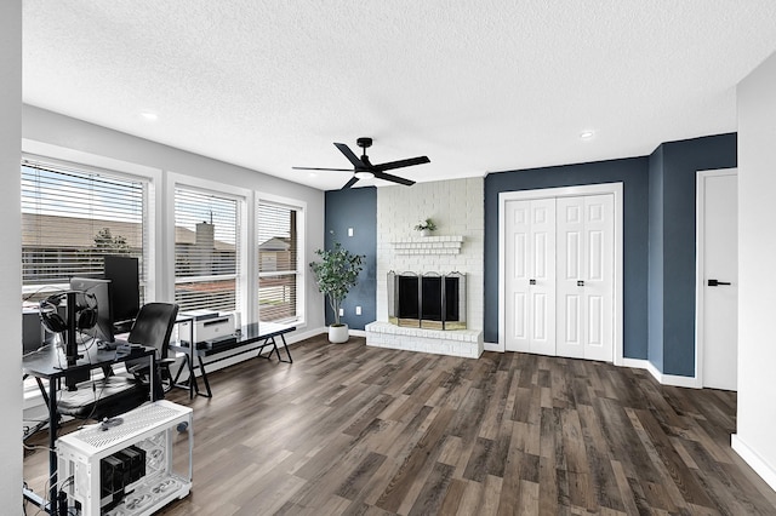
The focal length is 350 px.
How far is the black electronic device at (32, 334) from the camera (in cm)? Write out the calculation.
Edges: (27, 307), (26, 354)
Physical span ≈ 32.0 cm
Apparent span = √((27 − 26)² + (354 − 307)²) = 47 px
Distance = focal length × physical span ÷ apparent span = 350 × 32.0 ÷ 47 = 238.3 cm
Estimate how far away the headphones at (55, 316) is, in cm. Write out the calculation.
Edges: (39, 312), (97, 312)
Physical span ≈ 33.0 cm
Apparent span = 97 − 39 = 58 px
Distance = focal length × physical span ÷ apparent span = 350 × 33.0 ÷ 58 = 199.1 cm
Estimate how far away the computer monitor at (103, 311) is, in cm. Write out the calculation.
Edges: (90, 277), (95, 337)
Physical span ≈ 36.6 cm
Apparent span = √((95 − 90)² + (337 − 277)²) = 60 px
Distance = focal length × physical span ÷ apparent span = 350 × 36.6 ÷ 60 = 213.5 cm
